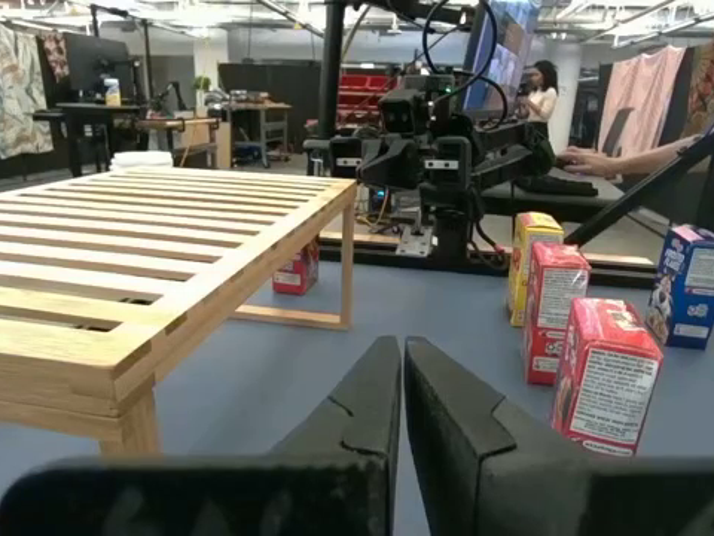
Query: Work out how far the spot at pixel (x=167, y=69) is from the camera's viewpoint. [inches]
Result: 196.9 in.
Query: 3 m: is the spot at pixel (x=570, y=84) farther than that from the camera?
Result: Yes.
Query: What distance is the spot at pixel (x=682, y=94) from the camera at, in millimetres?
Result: 4354 mm.
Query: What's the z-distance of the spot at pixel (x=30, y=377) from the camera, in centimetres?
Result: 14.7 cm.
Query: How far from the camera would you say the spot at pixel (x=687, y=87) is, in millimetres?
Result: 4309 mm.
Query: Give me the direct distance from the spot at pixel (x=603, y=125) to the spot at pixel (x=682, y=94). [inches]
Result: 32.7 in.
